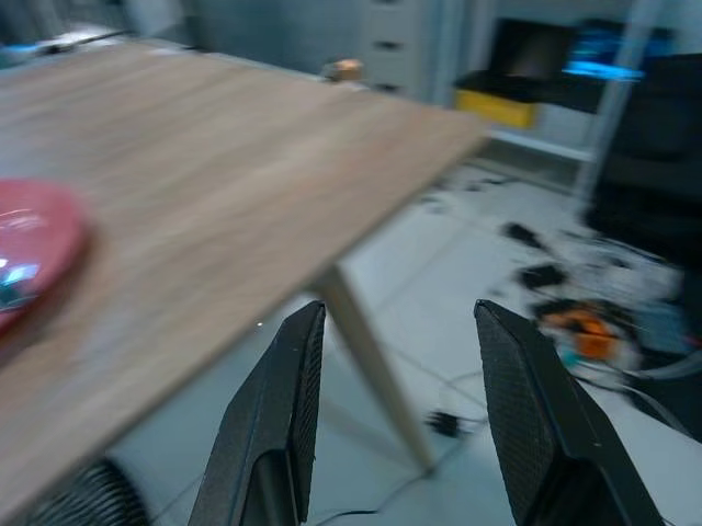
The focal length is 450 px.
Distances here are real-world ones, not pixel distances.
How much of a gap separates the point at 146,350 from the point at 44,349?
0.063 meters

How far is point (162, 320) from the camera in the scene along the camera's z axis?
0.271 metres

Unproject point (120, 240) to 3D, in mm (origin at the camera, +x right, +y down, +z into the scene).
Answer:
(-175, -13, 334)

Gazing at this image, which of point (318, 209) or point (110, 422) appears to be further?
point (318, 209)

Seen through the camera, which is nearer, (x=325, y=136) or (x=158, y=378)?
(x=158, y=378)

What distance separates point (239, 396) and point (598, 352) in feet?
3.412

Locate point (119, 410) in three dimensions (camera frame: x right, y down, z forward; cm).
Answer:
(-12.1, 8.0, 23.0)

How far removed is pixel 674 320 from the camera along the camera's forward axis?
988 millimetres

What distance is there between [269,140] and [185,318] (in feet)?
0.744

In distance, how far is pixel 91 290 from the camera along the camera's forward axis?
295mm

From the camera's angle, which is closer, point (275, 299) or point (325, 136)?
point (275, 299)

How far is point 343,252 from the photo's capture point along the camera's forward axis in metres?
0.310

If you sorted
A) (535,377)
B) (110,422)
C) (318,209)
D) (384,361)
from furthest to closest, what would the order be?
(384,361), (318,209), (110,422), (535,377)

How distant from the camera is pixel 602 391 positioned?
0.907 meters

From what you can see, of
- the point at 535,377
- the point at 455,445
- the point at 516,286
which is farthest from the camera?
the point at 516,286

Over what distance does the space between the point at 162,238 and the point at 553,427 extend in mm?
319

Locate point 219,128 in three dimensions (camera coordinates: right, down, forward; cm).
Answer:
(-14.0, -13.8, 47.3)

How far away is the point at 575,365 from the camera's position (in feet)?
3.119

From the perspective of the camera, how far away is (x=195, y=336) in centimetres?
25.9

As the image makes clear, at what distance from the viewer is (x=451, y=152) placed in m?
0.390

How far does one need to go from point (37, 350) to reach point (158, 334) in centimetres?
7.1

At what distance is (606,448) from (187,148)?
45.2cm

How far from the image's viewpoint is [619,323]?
101.5 centimetres
